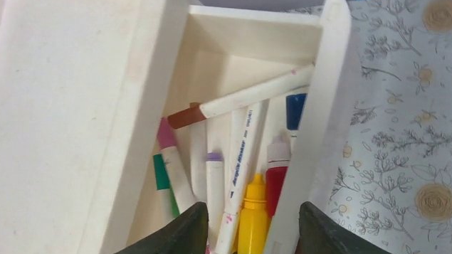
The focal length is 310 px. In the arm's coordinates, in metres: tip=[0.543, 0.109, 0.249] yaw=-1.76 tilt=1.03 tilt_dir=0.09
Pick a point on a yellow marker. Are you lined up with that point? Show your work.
Yellow marker: pixel (254, 223)
Going straight down, the gripper lands at: (338, 202)
Offset right in the picture ≈ -0.026 m
Offset up in the picture ≈ -0.012 m
Picture right, in the arm's axes = (cos(yaw), sin(yaw)) = (cos(-1.76), sin(-1.76)) = (-0.188, -0.982)
Picture up, in the arm's axes = (-sin(yaw), cos(yaw)) = (0.982, -0.188)
Move = offset right × picture right + offset up × picture up = -0.026 × (-0.188, -0.982) + (-0.012) × (0.982, -0.188) = (-0.007, 0.028) m
Goal = tip + move = (0.543, 0.109) + (-0.007, 0.028) = (0.536, 0.137) m
Length of the move = √((-0.007)² + 0.028²) = 0.029 m
Lined up (within 0.02 m)? 0.029 ≥ 0.02, so no
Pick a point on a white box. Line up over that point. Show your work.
White box: pixel (84, 63)
Going straight down, the gripper lands at: (338, 202)
Offset right in the picture ≈ -0.120 m
Offset up in the picture ≈ 0.093 m
Picture right, in the arm's axes = (cos(yaw), sin(yaw)) = (cos(-1.76), sin(-1.76)) = (-0.188, -0.982)
Picture up, in the arm's axes = (-sin(yaw), cos(yaw)) = (0.982, -0.188)
Move = offset right × picture right + offset up × picture up = -0.120 × (-0.188, -0.982) + 0.093 × (0.982, -0.188) = (0.114, 0.100) m
Goal = tip + move = (0.543, 0.109) + (0.114, 0.100) = (0.657, 0.209) m
Length of the move = √(0.114² + 0.100²) = 0.152 m
Already lined up (within 0.02 m)? 0.152 ≥ 0.02, so no
